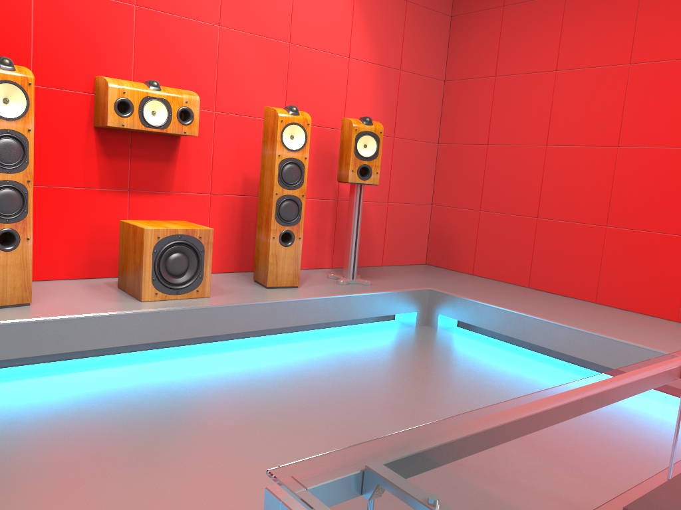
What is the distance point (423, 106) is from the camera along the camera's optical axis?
15.3ft

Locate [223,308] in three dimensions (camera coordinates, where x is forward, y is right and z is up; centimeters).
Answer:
(292, -58, -26)

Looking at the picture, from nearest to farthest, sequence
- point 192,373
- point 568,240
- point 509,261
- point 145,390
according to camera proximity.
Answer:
point 145,390, point 192,373, point 568,240, point 509,261

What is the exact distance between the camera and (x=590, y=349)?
300cm

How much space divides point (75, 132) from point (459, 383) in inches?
92.5

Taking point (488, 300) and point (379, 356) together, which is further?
point (488, 300)

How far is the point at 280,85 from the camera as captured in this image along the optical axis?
3821mm

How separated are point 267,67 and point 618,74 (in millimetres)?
2194

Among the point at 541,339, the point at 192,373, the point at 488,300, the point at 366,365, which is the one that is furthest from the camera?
the point at 488,300

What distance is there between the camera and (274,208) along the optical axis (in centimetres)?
334

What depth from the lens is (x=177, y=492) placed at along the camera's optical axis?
168 cm

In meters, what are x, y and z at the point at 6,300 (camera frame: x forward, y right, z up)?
(2.53, -1.43, -0.20)

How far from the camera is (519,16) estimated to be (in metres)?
4.21

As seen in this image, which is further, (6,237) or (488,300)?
(488,300)

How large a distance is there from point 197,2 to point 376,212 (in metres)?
1.93

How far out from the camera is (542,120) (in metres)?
4.07

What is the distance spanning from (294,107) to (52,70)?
1.25 m

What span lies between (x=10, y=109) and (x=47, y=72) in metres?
0.63

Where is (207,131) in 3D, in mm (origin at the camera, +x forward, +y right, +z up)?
(3557, -804, 748)

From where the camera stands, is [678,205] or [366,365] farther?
[678,205]

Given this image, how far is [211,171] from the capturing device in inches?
142

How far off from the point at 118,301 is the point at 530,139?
116 inches

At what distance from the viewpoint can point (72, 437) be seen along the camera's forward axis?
1.95 m
